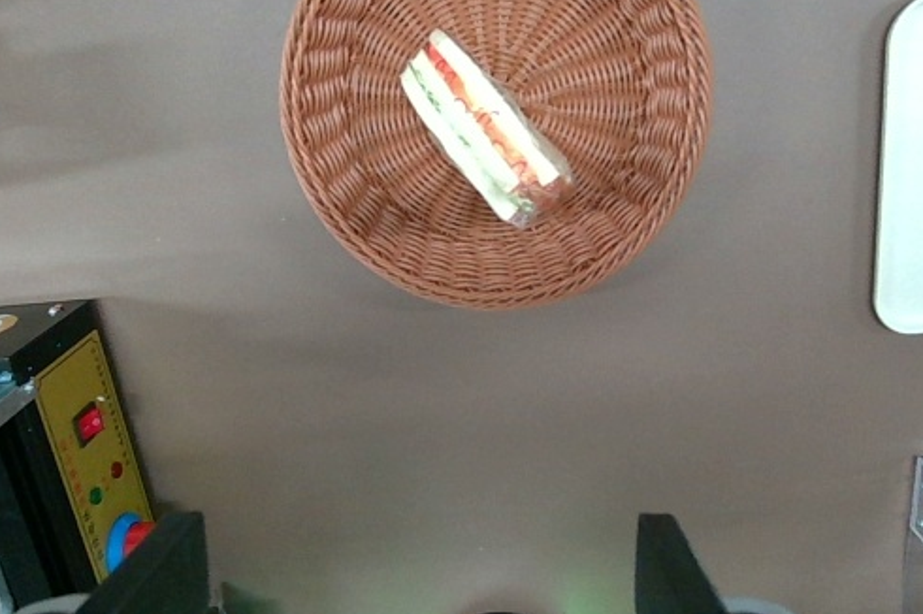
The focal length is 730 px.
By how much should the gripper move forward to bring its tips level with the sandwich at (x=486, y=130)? approx. 31.9 centimetres
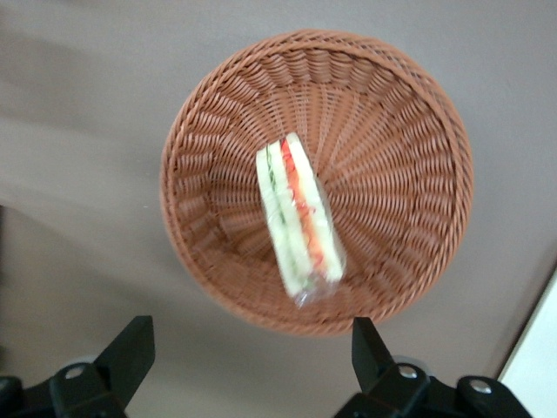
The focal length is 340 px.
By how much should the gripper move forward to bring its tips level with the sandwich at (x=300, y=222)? approx. 12.2 centimetres
